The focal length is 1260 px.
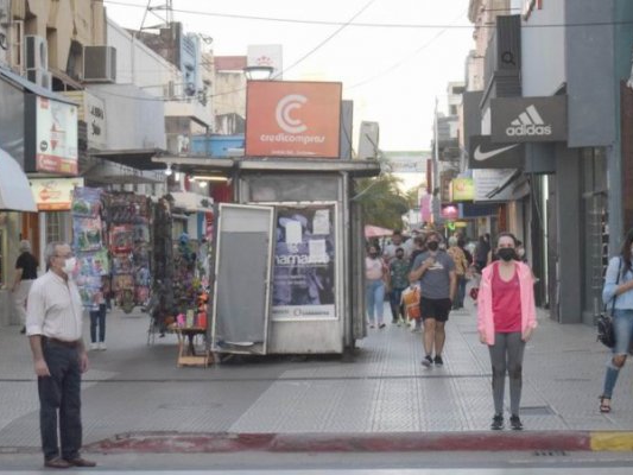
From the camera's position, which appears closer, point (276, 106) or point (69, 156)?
point (276, 106)

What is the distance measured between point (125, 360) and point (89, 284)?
157 cm

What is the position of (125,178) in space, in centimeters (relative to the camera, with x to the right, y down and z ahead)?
(-502, -154, 3307)

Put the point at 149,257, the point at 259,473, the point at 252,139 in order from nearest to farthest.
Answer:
the point at 259,473, the point at 252,139, the point at 149,257

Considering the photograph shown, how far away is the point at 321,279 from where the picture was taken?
17110 millimetres

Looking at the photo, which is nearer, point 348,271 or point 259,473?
point 259,473

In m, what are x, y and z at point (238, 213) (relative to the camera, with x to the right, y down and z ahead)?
(-1.05, -0.33, 16.86)

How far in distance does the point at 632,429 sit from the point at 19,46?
20635 mm

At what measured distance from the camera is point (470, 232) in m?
71.0

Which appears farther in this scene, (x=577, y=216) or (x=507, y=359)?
(x=577, y=216)

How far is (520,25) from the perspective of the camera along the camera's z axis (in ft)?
90.1

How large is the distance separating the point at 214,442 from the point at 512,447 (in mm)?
2677

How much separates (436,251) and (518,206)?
1837 centimetres

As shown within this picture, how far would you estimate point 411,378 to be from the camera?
50.9 ft

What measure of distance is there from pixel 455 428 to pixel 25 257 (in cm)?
1301

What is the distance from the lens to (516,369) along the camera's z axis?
37.7 feet

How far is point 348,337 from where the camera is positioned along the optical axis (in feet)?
57.1

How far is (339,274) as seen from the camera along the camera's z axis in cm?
1710

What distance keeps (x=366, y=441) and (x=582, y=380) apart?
4548 millimetres

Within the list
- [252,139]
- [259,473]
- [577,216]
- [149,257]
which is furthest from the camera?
[577,216]

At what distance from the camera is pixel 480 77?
57.9 m

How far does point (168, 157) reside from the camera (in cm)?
1679

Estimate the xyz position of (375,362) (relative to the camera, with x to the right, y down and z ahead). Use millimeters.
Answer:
(816, 1722, 17316)
